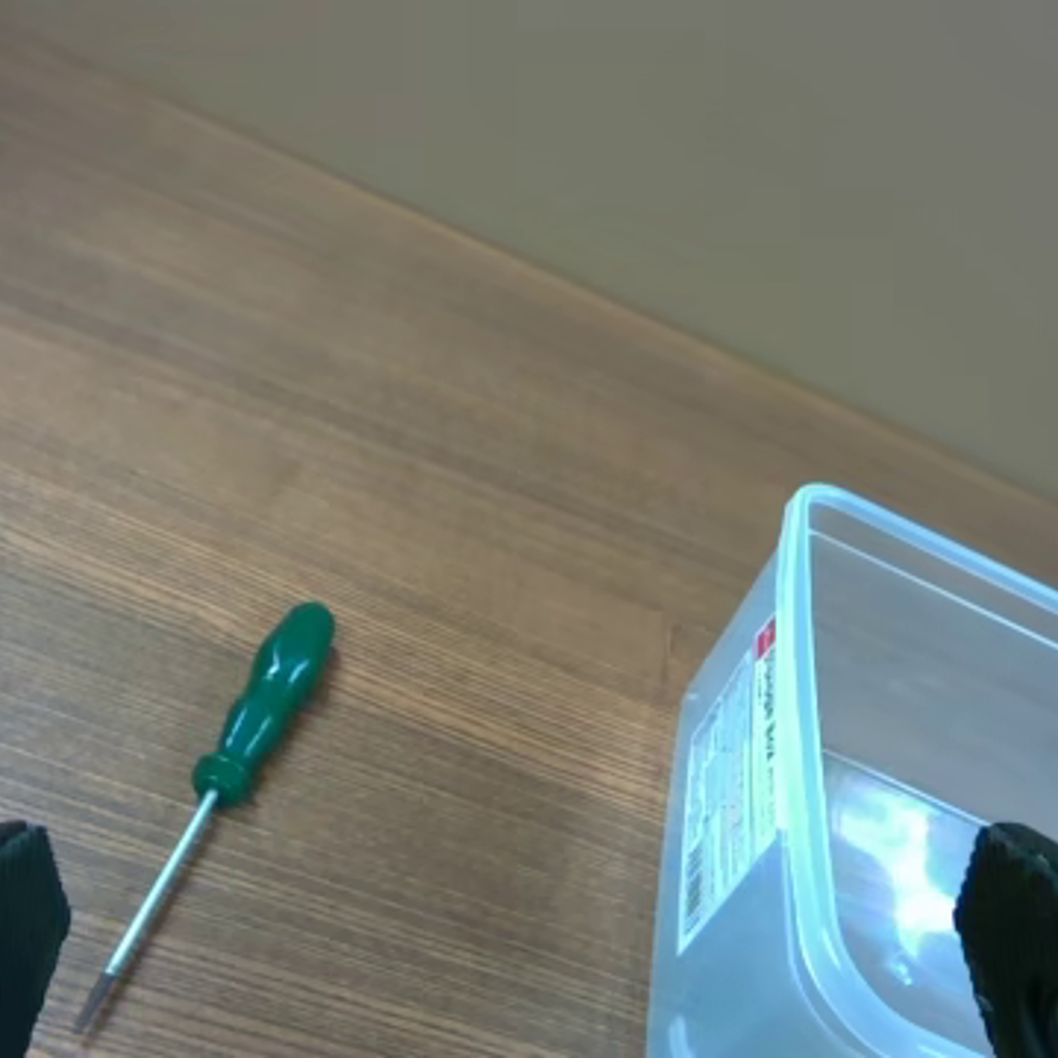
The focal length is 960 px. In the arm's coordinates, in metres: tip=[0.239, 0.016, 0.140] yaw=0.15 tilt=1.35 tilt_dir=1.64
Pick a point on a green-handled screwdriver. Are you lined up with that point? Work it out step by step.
Green-handled screwdriver: pixel (230, 768)
Spot straight below the gripper: below the image
Error right in the image ≈ -0.025 m
Error up in the image ≈ 0.101 m
Image right, in the arm's axes = (cos(yaw), sin(yaw)) = (cos(0.15), sin(0.15)) = (0.989, 0.149)
Image up, in the arm's axes = (-sin(yaw), cos(yaw)) = (-0.149, 0.989)
Move = error right × image right + error up × image up = -0.025 × (0.989, 0.149) + 0.101 × (-0.149, 0.989) = (-0.040, 0.096) m
Goal = tip + move = (0.239, 0.016) + (-0.040, 0.096) = (0.199, 0.112) m
Length of the move = √((-0.040)² + 0.096²) = 0.104 m
Lined up (within 0.02 m)? 0.104 ≥ 0.02, so no
